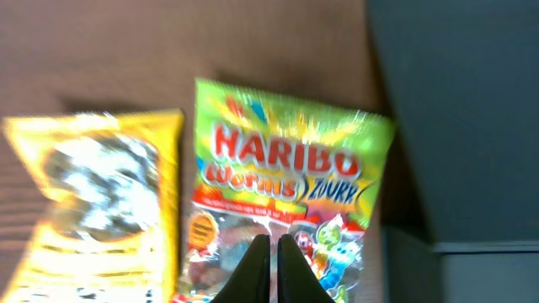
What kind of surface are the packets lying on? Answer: A dark brown surface
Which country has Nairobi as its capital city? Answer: Kenya
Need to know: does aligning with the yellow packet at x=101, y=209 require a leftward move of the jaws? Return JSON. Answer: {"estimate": true}
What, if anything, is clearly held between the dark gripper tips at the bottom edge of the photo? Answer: Nothing is clearly held between the gripper tips.
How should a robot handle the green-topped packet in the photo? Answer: Pinch it gently by an edge so the soft packaging isn't torn or crushed.
